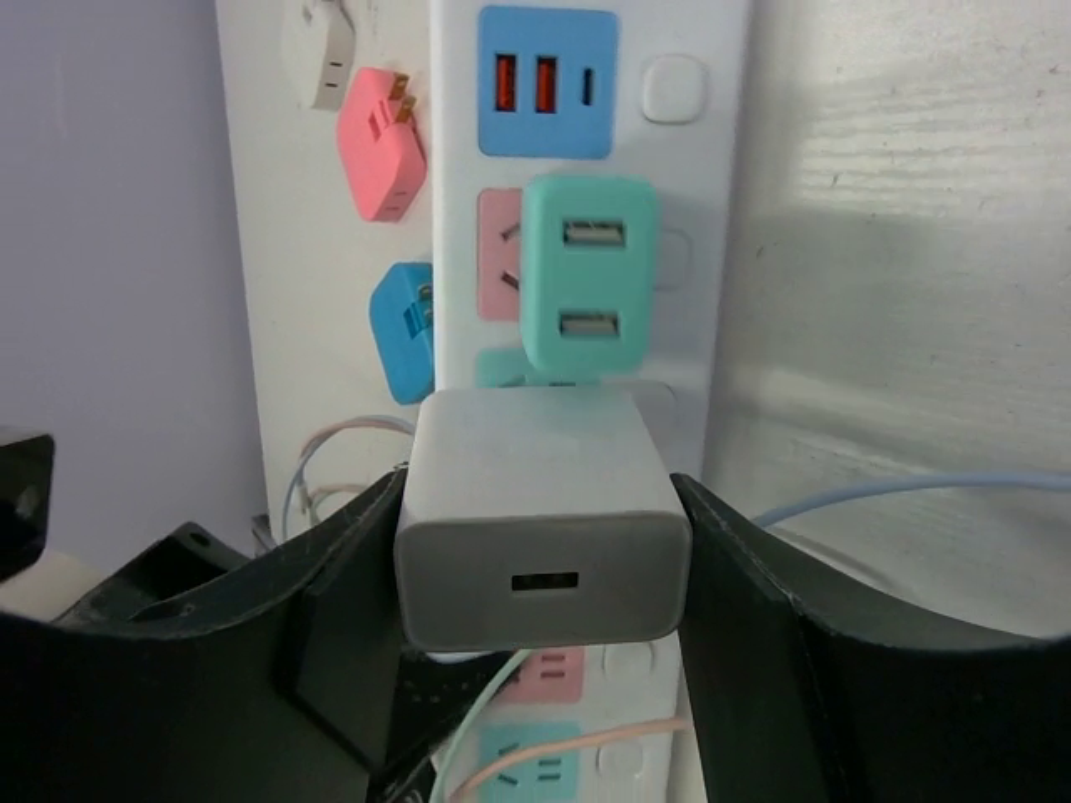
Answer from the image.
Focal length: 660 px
- To put a marker next to the blue plug located at (399, 308) on the side nearest the teal plug located at (589, 226), should it go on the right or left of the blue plug located at (399, 308) in the photo?
= right
- Adding atmospheric haze in post, where far objects fade toward gray, which of the blue plug located at (399, 308) or the teal plug located at (589, 226) would keep more of its original color?
= the teal plug
- Which side of the blue plug located at (399, 308), left or right as the camera sees it, would you poke so that it slides closer to the teal plug located at (589, 226)?
= left
